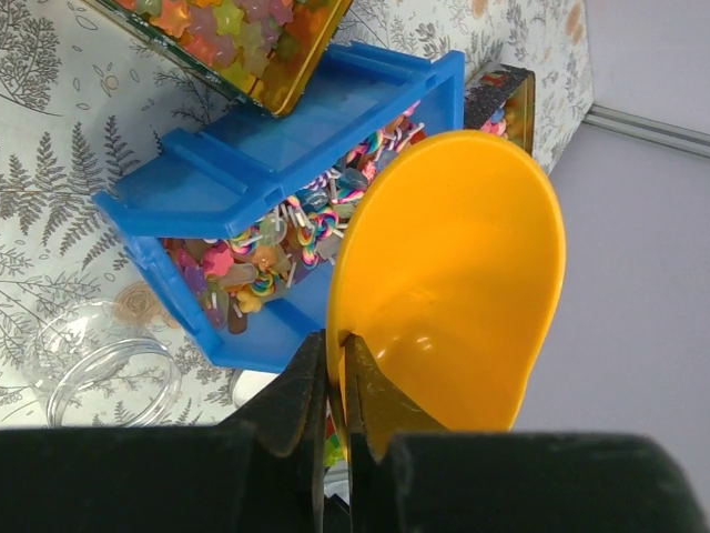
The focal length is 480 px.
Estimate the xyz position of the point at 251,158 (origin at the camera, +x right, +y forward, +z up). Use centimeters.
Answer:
(-5.8, 26.7, 6.1)

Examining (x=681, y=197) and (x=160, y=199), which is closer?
(x=160, y=199)

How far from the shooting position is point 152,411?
41.5 cm

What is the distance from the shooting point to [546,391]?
32.36 inches

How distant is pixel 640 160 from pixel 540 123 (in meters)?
0.236

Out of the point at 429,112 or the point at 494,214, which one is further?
the point at 429,112

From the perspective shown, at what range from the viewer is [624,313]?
2.616ft

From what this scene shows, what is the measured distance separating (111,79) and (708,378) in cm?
85.5

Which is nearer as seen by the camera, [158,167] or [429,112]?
[158,167]

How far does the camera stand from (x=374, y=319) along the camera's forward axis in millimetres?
150

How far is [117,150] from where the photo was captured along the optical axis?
0.291m

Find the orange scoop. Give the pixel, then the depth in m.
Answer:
(447, 267), 0.152 m

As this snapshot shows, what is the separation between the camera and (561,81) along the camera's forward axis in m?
0.739

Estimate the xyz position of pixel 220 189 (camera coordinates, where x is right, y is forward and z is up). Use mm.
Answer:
(-74, 261, 42)

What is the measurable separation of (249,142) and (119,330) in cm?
17.6

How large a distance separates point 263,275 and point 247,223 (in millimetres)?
116

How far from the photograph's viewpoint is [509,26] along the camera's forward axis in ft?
1.830

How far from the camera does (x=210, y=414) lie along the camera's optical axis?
47.7 cm
